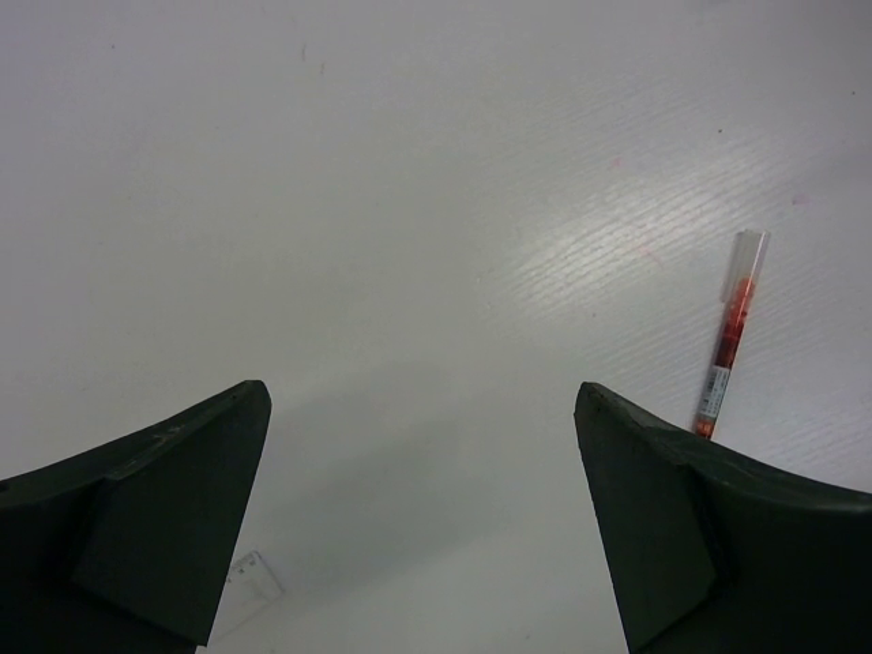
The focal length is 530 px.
The horizontal offset in the image from the tool tip to the red pen located at 752,244 is 19.2 cm to the right.
Measured along the approach axis, the fingertips are short of the red pen located at 752,244 by 15.7 cm.
